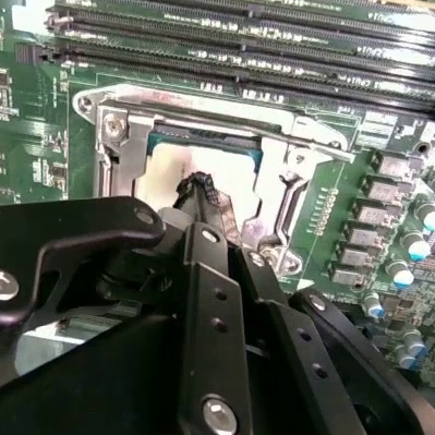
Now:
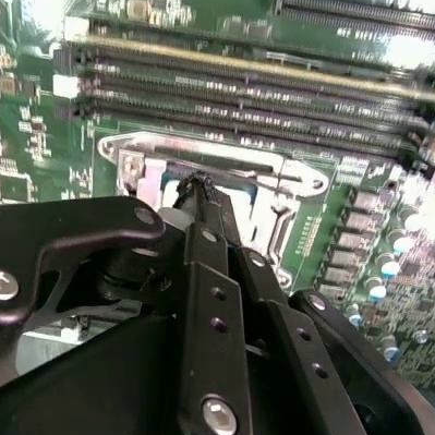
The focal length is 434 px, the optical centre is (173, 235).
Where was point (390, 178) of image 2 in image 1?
[422, 139]
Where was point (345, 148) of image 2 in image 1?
[369, 101]
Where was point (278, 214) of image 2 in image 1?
[287, 184]
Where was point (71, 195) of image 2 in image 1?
[44, 164]
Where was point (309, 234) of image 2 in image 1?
[323, 210]
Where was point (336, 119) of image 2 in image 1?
[359, 64]
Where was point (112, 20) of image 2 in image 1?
out of view
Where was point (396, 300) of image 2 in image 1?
[423, 288]
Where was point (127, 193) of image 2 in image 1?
[108, 161]
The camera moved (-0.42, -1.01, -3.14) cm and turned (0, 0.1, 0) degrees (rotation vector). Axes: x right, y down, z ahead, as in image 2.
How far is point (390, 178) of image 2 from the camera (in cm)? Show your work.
Same point in image 1: (422, 139)
Lens distortion: small
With the camera's turn undone = (422, 139) rotated by (0, -0.1, 0) degrees = (421, 139)
Shift in y = 139 - 178 = -39 px
Pixels from centre = 139 - 235 = -96 px
Depth = (focal length * move down - pixels from centre * move ahead) / shift = (434 * (-1.01) - (-96) * (-3.14)) / (-39) = (-438.34 - 301.44) / (-39) = -739.78 / (-39) = 19.0 cm
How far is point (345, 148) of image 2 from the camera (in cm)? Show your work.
Same point in image 1: (369, 101)
Lens distortion: small
With the camera's turn undone = (369, 101) rotated by (0, -0.1, 0) degrees = (368, 101)
Shift in y = 101 - 148 = -47 px
Pixels from centre = 101 - 235 = -134 px
Depth = (focal length * move down - pixels from centre * move ahead) / shift = (434 * (-1.01) - (-134) * (-3.14)) / (-47) = (-438.34 - 420.76) / (-47) = -859.1 / (-47) = 18.3 cm
